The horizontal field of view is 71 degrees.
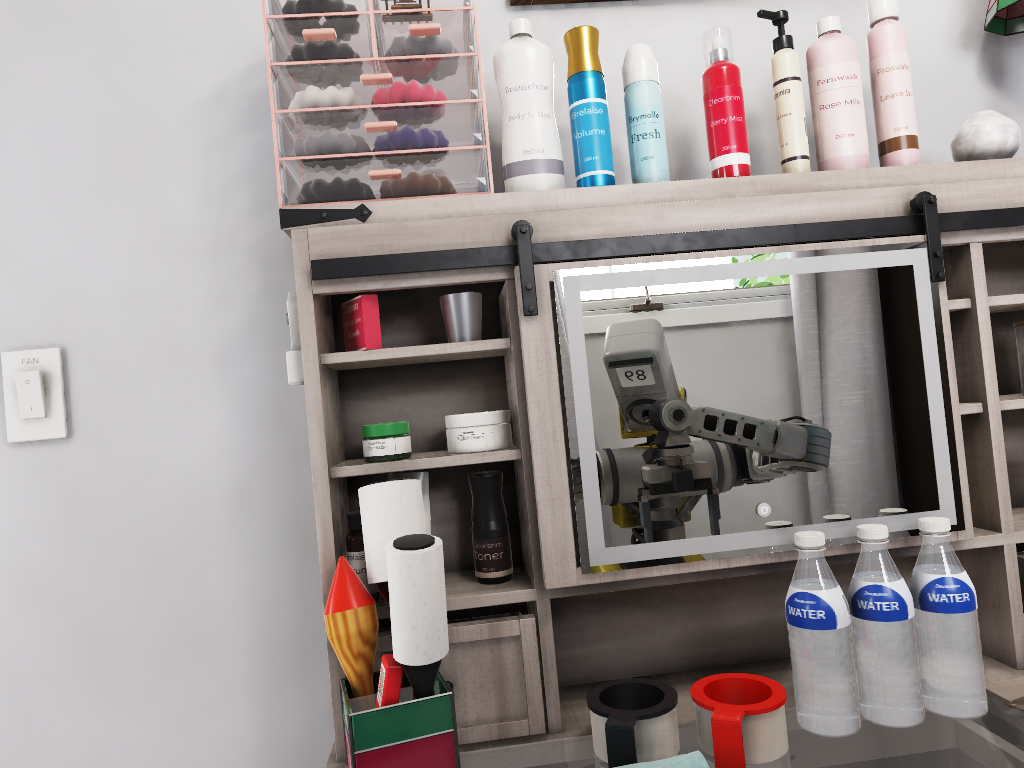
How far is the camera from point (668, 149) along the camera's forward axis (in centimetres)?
99.4

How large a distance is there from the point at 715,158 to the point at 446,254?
34.8cm

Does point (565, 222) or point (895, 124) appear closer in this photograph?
point (565, 222)

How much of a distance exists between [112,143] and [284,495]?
508 mm

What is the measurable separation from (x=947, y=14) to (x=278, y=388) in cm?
108.4

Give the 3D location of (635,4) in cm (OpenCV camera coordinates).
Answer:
(17.2, -52.8, 99.7)

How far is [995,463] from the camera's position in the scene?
84.7 centimetres

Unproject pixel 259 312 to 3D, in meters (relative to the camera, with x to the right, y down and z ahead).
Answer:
(-0.331, -0.094, 0.939)

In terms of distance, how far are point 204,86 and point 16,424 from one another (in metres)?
0.495

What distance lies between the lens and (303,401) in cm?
94.0

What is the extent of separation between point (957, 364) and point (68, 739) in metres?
1.208

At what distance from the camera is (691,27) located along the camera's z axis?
1.003 meters

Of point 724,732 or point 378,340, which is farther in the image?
point 378,340

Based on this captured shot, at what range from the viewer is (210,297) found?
934 millimetres

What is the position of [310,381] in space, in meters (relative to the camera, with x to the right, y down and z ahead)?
(-0.220, -0.003, 0.783)

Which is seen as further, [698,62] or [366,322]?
[698,62]

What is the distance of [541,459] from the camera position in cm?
77.4

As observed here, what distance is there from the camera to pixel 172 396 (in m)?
0.926

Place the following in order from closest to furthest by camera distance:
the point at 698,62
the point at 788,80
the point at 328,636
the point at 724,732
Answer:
the point at 724,732
the point at 328,636
the point at 788,80
the point at 698,62

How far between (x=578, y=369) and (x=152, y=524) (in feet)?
1.917

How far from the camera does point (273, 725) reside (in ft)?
3.025

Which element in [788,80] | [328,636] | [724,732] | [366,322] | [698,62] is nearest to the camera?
[724,732]

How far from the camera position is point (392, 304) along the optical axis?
3.015ft
